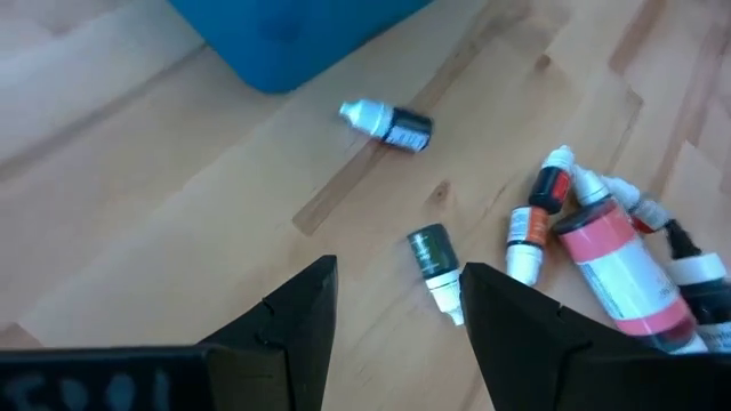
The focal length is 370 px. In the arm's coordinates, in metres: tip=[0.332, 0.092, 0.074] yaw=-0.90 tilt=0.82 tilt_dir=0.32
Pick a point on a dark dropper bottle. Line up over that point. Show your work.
Dark dropper bottle: pixel (432, 254)
Where the gripper would land: (341, 306)
Gap right in the image: about 0.039 m
Gap up in the image: about 0.024 m
Image right, in the arm's axes = (cos(yaw), sin(yaw)) = (cos(-0.90), sin(-0.90)) = (0.622, -0.783)
Image up, in the arm's axes = (-sin(yaw), cos(yaw)) = (0.783, 0.622)
Move = gap right * image right + gap up * image up = 0.039 * (0.622, -0.783) + 0.024 * (0.783, 0.622) = (0.043, -0.016) m
Target = tip + move = (0.332, 0.092) + (0.043, -0.016) = (0.375, 0.076) m
Distance to move = sqrt(0.043^2 + (-0.016)^2) = 0.046 m
Lined up before moving (within 0.02 m)? 0.046 >= 0.02, so no
